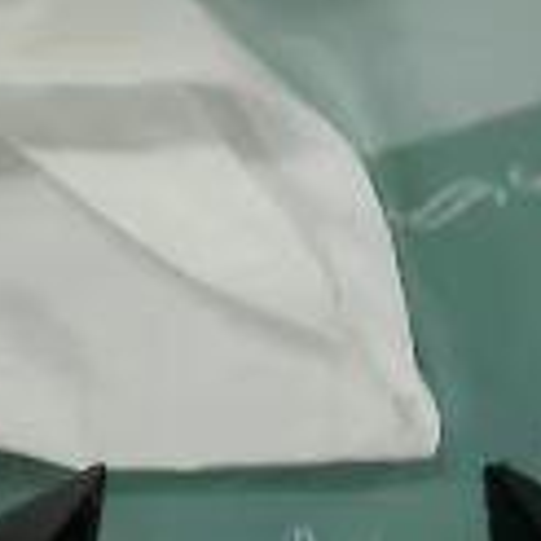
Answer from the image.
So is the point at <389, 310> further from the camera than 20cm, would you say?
Yep
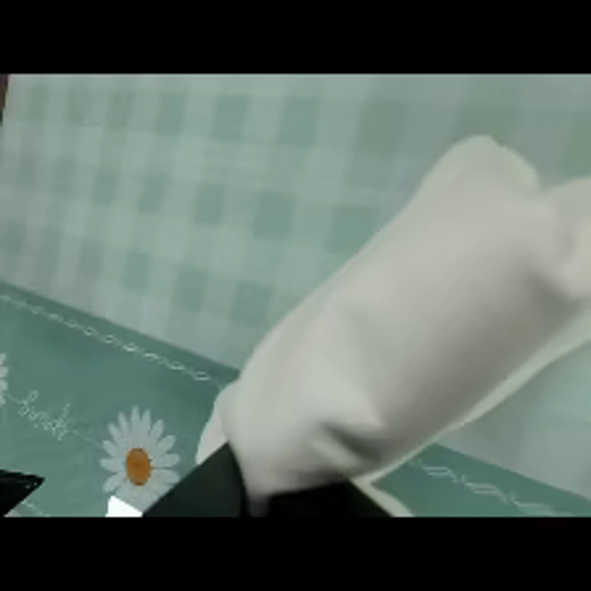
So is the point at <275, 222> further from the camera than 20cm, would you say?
Yep
